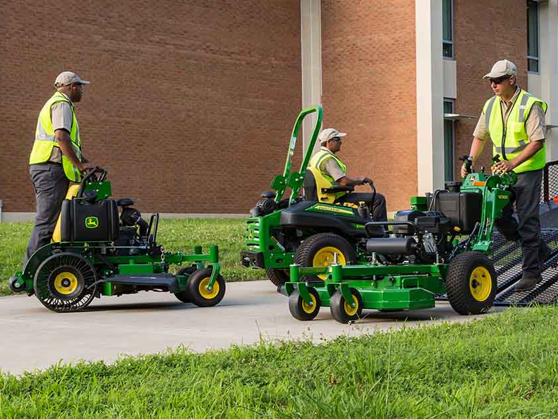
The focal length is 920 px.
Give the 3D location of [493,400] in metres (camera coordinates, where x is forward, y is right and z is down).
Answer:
(4.11, 0.96, 0.85)

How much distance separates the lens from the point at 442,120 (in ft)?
89.4

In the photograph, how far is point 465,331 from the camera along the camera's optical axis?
6.18 meters

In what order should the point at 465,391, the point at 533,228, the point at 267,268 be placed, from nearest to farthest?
the point at 465,391
the point at 533,228
the point at 267,268

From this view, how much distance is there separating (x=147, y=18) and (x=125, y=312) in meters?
18.4

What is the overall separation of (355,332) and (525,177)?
9.08ft

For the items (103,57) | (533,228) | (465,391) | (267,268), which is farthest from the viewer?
(103,57)

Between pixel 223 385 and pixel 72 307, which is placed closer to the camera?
pixel 223 385

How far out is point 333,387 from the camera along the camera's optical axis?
14.2ft

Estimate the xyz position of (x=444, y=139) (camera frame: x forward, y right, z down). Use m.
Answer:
(28.32, 5.08, -2.13)

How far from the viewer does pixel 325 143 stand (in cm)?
1120

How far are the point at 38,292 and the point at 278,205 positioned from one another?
3072mm

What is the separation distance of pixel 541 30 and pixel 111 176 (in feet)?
51.8

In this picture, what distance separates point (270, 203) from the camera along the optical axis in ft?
34.0

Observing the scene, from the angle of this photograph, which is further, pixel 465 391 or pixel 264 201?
pixel 264 201

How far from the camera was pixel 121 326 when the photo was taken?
7478 mm

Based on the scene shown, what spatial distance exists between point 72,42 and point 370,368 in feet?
70.0

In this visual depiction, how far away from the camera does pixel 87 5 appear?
24771 millimetres

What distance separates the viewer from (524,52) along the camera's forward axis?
1205 inches

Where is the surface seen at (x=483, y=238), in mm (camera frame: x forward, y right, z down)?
(8416, 1859, 263)

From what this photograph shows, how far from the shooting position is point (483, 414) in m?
3.74

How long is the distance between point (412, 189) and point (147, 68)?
8.50 m

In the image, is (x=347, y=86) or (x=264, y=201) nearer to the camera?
(x=264, y=201)
